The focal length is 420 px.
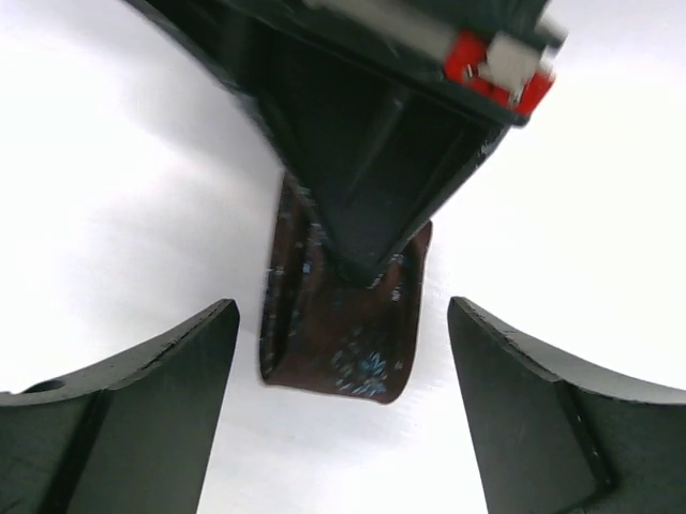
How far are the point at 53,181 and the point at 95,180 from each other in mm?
21

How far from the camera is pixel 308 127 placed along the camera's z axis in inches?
4.37

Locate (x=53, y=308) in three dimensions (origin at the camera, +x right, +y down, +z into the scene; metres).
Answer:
(-0.136, 0.022, 0.192)

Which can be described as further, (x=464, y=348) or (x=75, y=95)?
(x=75, y=95)

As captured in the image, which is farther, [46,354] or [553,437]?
[46,354]

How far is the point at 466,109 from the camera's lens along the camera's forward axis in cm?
8.2

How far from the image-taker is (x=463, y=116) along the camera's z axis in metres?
0.09

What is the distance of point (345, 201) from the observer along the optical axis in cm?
12.5

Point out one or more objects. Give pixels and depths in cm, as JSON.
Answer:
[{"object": "coil", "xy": [338, 336], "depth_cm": 15.4}]

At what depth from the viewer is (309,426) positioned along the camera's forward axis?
7.66 inches

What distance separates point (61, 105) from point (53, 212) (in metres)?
0.05

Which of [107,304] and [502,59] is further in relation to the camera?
[107,304]

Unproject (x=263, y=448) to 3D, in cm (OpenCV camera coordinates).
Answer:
(-3.8, 8.9, 19.6)

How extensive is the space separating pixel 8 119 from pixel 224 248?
0.11 m

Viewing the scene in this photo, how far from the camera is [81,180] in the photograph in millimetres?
182

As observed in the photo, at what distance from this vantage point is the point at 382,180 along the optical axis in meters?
0.11

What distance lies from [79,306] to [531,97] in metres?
0.20

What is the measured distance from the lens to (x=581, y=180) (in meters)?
0.17
